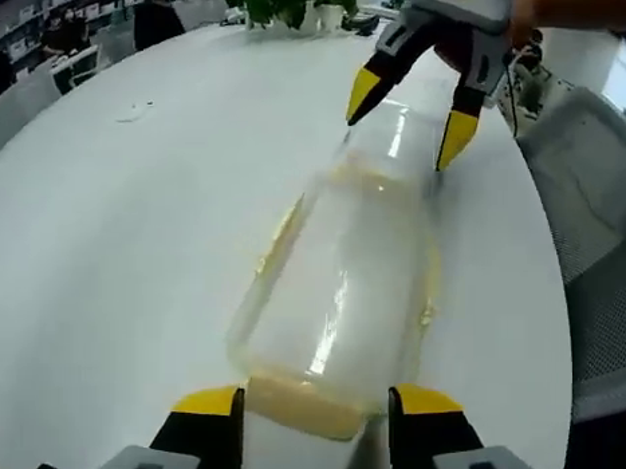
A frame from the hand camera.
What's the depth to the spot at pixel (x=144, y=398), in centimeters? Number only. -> 12.7
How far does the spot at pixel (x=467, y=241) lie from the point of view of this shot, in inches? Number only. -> 8.4
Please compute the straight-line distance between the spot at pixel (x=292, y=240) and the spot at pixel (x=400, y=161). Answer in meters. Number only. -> 0.151
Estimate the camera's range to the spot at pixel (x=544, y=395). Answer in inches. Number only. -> 4.9
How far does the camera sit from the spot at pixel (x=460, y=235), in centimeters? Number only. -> 21.8
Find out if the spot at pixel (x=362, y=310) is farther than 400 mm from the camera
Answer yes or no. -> no
